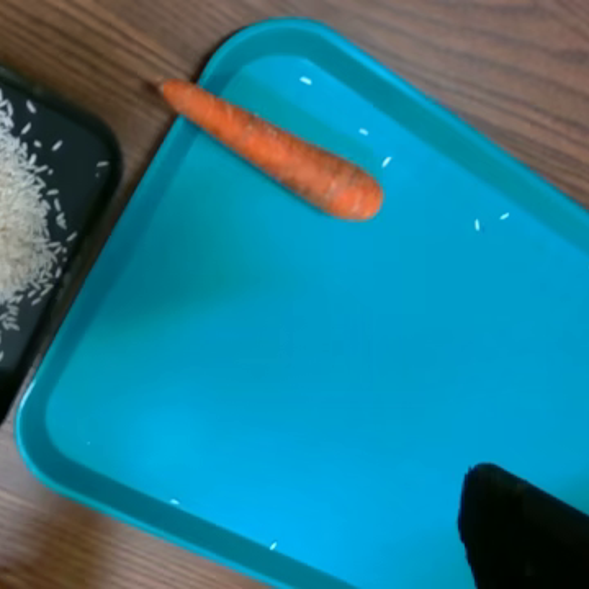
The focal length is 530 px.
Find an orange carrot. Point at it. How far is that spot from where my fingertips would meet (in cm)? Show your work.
Where the fingertips would meet: at (212, 484), depth ≈ 9.5 cm
Orange carrot: at (334, 185), depth ≈ 27.0 cm
Ahead = object depth − fingertip depth = 27.0 − 9.5 = 17.5 cm
Right of the fingertips ≈ 6.0 cm
Down from the fingertips ≈ -9.0 cm
Straight-line distance = √(ahead² + right² + down²) = √(17.5² + 6.0² + (-9.0)²) = 20.6 cm
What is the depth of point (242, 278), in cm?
30.9
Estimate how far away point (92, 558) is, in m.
0.355
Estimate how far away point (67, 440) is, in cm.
32.8
